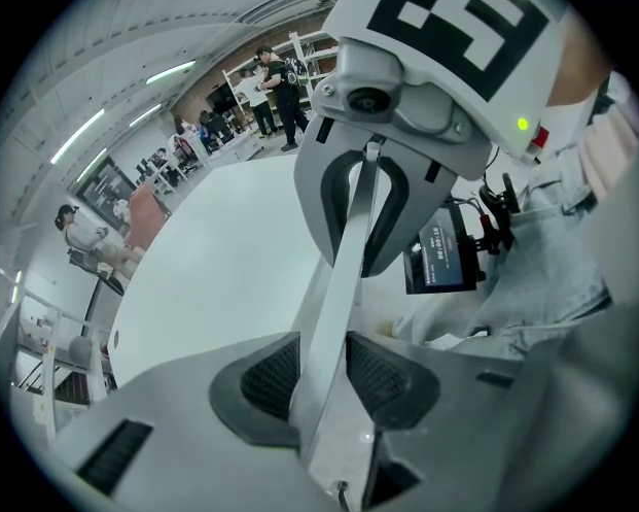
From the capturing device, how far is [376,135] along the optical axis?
0.234 ft

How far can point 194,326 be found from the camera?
211 millimetres

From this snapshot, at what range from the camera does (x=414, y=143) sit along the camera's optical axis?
6.5cm

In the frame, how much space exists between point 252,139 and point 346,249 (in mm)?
3525

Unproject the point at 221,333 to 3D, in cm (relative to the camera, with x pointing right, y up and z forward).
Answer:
(-14.7, -11.6, 19.7)

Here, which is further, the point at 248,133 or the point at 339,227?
the point at 248,133

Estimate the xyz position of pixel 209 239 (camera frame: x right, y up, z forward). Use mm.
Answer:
(-254, 38, 313)

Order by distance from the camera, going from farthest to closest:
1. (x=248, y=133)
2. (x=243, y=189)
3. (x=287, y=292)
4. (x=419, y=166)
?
(x=248, y=133), (x=243, y=189), (x=287, y=292), (x=419, y=166)

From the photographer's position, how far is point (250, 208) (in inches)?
12.95

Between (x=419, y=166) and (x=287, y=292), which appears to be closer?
(x=419, y=166)

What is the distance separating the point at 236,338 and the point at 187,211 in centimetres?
48.4

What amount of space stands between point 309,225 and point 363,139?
0.065 metres

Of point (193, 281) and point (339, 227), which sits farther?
point (193, 281)

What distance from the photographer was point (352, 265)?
0.357 ft

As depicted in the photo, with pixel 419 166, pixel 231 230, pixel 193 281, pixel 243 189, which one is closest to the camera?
pixel 419 166

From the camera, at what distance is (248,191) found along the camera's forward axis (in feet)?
1.222

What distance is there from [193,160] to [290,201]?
596.7 centimetres

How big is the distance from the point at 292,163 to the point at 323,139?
364 millimetres

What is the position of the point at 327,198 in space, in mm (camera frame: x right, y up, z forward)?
(5, 38, 97)

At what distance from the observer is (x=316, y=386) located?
77 millimetres

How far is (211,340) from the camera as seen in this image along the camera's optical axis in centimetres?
19.3

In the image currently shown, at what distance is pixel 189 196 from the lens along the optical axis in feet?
1.599

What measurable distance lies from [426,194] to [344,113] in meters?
0.065
